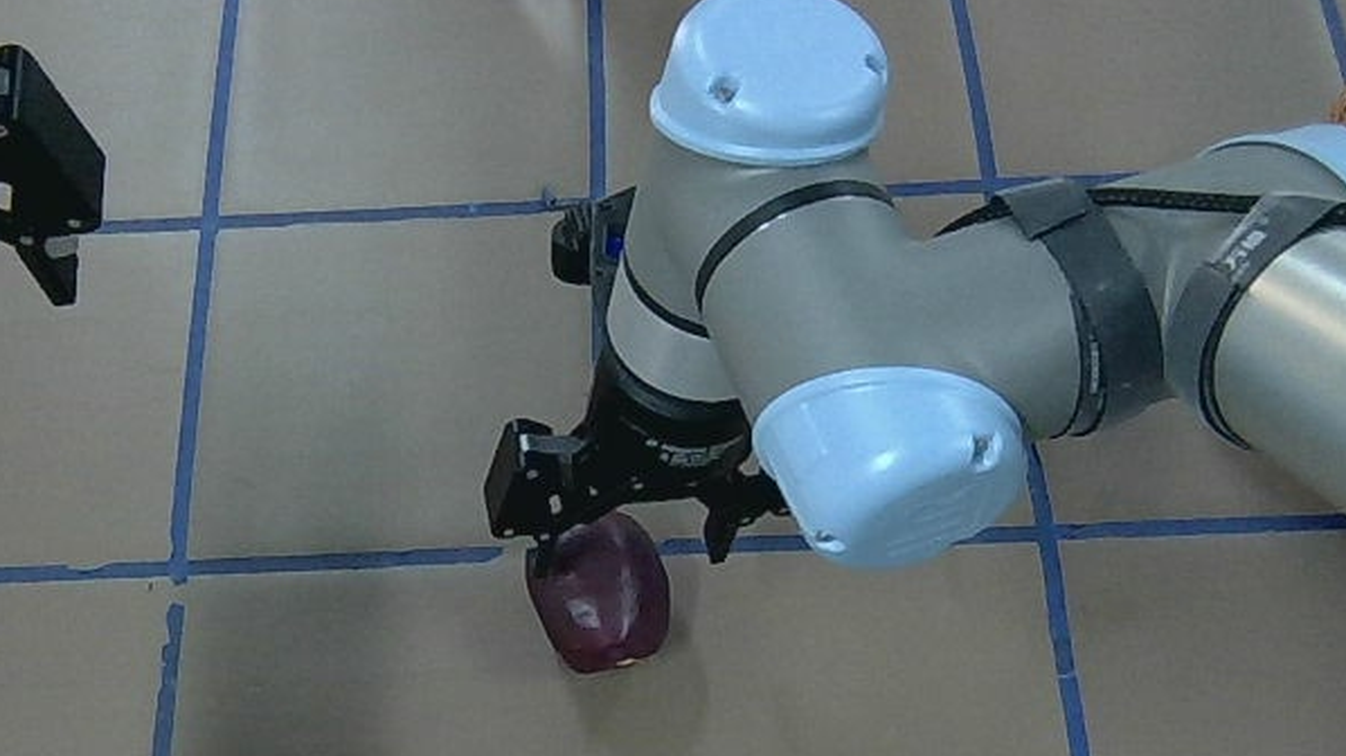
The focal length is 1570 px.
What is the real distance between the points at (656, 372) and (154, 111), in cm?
56.1
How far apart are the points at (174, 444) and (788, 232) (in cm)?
52.1
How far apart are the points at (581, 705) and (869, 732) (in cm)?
15.4
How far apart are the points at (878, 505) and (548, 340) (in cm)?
48.8
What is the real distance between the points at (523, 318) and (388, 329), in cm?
8.2
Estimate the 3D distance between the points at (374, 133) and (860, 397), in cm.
62.2
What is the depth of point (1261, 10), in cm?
101.7
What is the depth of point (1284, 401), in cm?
44.6
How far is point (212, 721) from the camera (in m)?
0.857
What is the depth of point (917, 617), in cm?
86.1
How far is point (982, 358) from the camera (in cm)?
48.9
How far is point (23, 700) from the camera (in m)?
0.867
